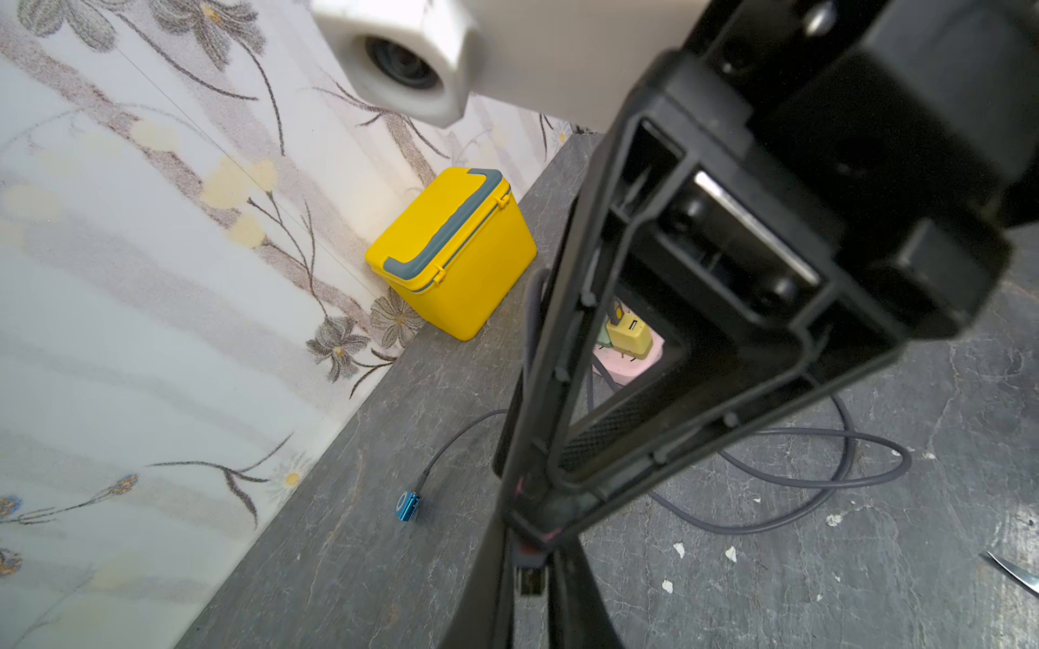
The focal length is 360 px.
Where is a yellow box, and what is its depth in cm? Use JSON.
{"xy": [456, 249], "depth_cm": 50.9}
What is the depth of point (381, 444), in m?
0.527
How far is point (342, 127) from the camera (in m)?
0.542
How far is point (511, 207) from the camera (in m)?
0.571
